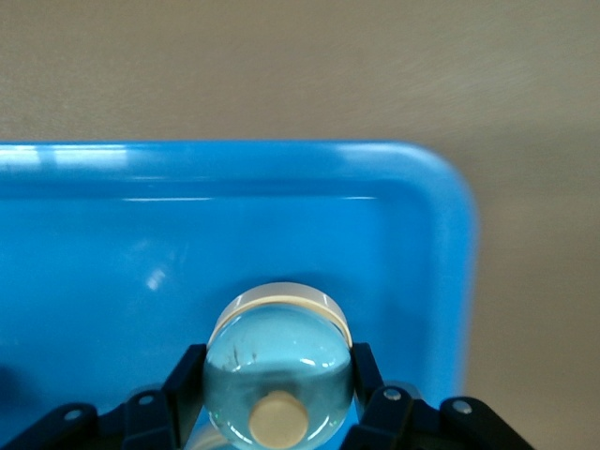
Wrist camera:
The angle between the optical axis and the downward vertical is 12 deg.
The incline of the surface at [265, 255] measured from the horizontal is 1 deg.
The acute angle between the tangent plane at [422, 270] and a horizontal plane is 73 deg.
